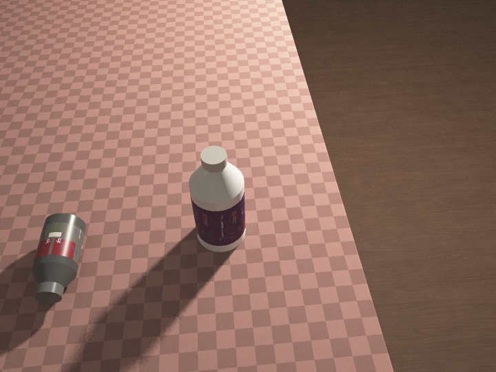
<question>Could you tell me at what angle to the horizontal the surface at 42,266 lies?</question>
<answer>34°.</answer>
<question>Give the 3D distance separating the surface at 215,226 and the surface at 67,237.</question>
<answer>18.8 cm.</answer>
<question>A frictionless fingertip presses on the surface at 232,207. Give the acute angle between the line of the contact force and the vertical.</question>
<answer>90°.</answer>
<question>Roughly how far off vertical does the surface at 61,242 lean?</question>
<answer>64°.</answer>
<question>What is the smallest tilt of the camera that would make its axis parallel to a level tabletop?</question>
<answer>49°.</answer>
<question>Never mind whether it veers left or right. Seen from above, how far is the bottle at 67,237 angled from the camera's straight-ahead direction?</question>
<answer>4°.</answer>
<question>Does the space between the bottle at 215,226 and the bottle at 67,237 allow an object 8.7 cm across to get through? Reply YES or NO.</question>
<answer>YES.</answer>
